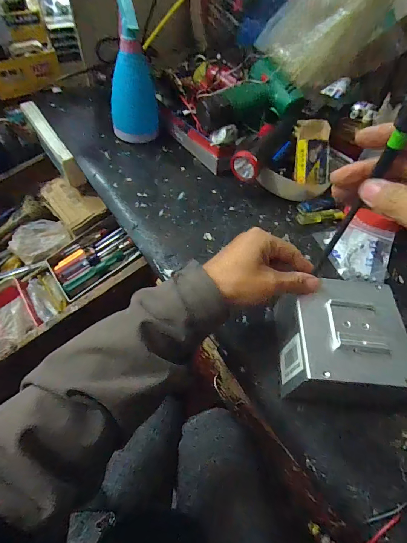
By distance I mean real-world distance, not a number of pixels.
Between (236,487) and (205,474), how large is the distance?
44mm

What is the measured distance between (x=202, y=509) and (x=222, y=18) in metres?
0.889

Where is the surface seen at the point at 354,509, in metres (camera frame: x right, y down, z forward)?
(0.140, 0.222, 0.277)

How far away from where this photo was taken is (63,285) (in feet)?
1.597

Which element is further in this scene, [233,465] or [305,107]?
[305,107]

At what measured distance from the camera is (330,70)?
0.513 m

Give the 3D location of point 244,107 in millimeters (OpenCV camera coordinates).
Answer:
(68, -270, 489)

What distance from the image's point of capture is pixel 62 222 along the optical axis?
22.38 inches

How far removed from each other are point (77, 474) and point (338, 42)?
66.7cm

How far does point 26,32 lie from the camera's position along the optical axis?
1.964 feet

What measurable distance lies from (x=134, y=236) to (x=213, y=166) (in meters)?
0.192

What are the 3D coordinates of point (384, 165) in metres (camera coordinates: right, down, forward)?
(0.130, -0.076, 0.213)

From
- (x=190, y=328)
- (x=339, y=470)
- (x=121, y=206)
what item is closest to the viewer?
(x=190, y=328)

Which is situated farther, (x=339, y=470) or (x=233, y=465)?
(x=233, y=465)

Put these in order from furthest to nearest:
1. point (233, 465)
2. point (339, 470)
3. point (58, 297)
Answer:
1. point (58, 297)
2. point (233, 465)
3. point (339, 470)

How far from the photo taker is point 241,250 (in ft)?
0.910

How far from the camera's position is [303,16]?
49.6 cm

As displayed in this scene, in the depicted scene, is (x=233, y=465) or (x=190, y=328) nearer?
(x=190, y=328)

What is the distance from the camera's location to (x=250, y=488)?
1.283 ft

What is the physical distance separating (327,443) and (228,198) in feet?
1.173

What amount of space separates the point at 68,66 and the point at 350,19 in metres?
0.569

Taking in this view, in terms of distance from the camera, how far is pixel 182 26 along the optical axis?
671mm

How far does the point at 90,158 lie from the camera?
518 millimetres
